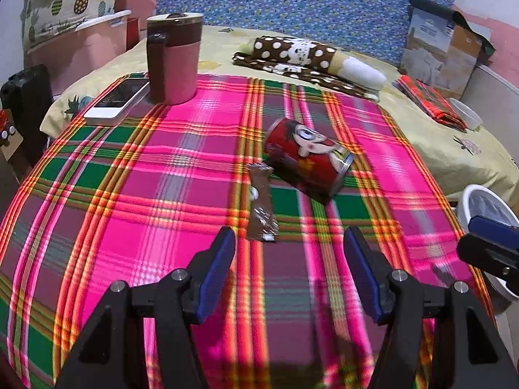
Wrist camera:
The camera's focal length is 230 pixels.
Input: Set the gripper width for the dented red can: how wide is it in cm?
Output: Best guess: 6.0 centimeters.
Input: In this picture, how far from the camera is the pink tumbler in cm?
Output: I'd say 22.9 centimeters.
Input: The dented red can — how long is it in cm?
Output: It measures roughly 8.5 centimeters.
Input: Where along the depth axis is the brown wrapper near x=262, y=228, counting from the camera in cm?
Output: I'd estimate 18.1 centimeters.
